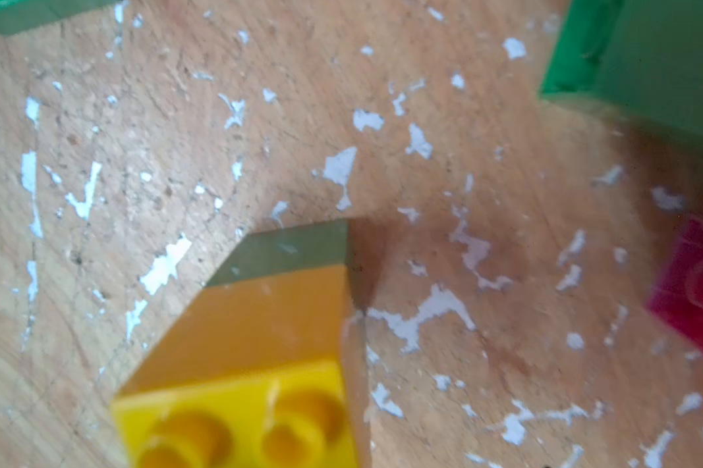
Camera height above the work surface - 127 mm.
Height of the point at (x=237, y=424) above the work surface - 77 mm.
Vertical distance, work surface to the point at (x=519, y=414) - 0 mm.
